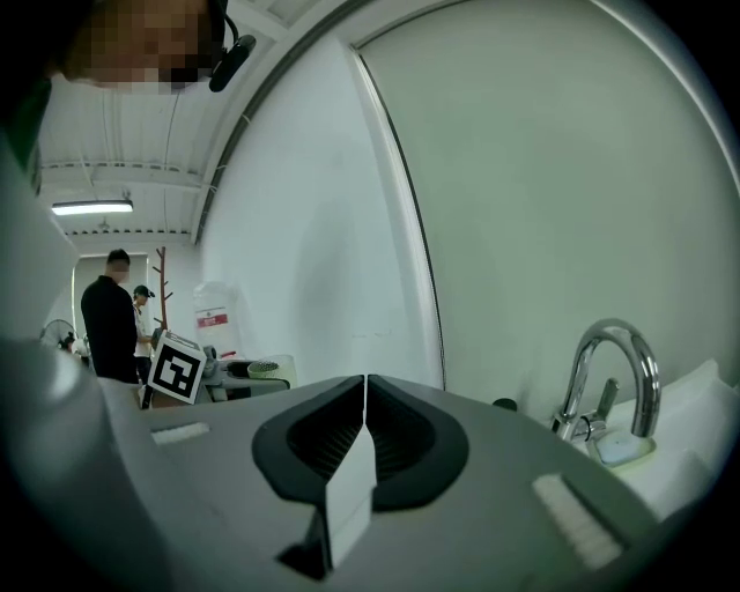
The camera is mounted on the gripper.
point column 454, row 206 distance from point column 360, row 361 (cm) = 47.6
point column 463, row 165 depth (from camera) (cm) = 37.3
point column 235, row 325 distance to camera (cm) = 104.0
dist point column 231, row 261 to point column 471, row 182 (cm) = 144.3
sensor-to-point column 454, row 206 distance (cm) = 39.9
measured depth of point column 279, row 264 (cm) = 64.5
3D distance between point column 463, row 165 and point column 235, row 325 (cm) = 148.1
